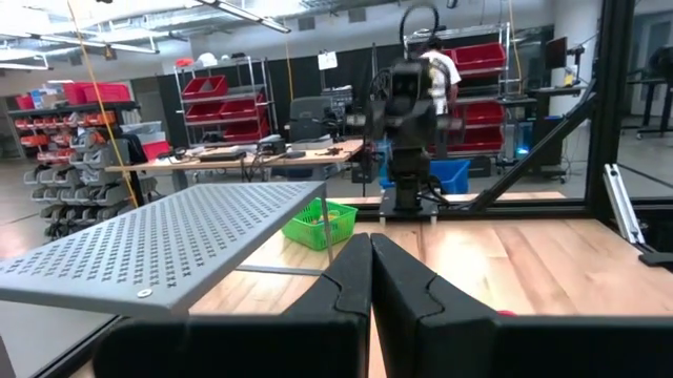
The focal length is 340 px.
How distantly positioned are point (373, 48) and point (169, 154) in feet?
9.558

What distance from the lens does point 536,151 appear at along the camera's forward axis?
2.150 ft

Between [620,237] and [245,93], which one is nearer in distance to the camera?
[620,237]

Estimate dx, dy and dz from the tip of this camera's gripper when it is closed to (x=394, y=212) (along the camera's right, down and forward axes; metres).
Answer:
(0.110, 0.026, 0.628)

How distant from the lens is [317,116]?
2.713 m

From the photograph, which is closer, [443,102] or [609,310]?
[609,310]

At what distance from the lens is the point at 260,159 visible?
2.131 m

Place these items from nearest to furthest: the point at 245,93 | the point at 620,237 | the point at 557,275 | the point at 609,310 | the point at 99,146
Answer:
the point at 609,310, the point at 557,275, the point at 620,237, the point at 99,146, the point at 245,93

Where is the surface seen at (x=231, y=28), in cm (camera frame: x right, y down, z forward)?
(-144.5, -219.8, 455.4)

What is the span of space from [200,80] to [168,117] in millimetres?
761

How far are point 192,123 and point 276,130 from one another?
3.555ft

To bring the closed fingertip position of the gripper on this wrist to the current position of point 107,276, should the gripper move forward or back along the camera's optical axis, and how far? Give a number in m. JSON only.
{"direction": "forward", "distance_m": 0.160}

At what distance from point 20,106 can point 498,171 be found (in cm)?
442.1

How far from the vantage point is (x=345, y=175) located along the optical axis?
2861 mm

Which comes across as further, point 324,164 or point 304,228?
point 324,164

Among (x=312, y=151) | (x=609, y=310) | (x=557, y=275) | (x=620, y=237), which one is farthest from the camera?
(x=312, y=151)

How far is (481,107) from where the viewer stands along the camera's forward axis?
3.492 metres

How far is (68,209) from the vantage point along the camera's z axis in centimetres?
288.9

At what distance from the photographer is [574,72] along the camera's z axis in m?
3.334

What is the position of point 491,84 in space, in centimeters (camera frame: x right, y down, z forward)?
(159.3, -112.5, 354.2)

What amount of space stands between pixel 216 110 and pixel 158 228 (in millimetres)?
4487

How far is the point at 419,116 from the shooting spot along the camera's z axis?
476 mm

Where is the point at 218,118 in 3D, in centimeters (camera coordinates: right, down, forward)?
(-156.8, -95.8, 440.0)

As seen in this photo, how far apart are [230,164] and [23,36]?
4.247 m

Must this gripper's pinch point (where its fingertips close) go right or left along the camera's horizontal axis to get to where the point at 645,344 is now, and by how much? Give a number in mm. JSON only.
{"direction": "right", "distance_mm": 22}

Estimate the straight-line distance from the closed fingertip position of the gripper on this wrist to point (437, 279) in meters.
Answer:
0.038

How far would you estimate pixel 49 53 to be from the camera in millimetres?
4361
